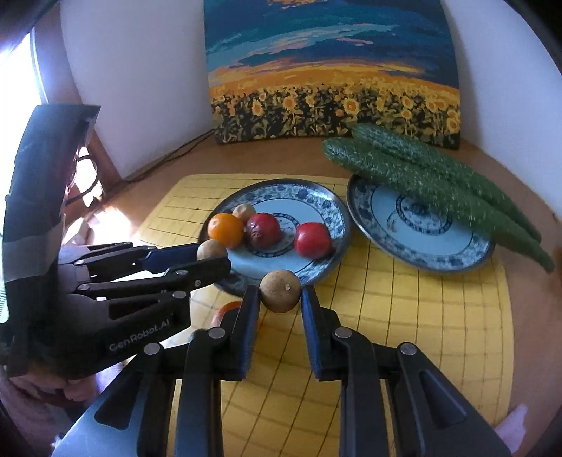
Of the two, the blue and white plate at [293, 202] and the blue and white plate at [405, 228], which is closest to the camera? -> blue and white plate at [405, 228]
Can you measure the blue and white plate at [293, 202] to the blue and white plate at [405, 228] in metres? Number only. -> 0.118
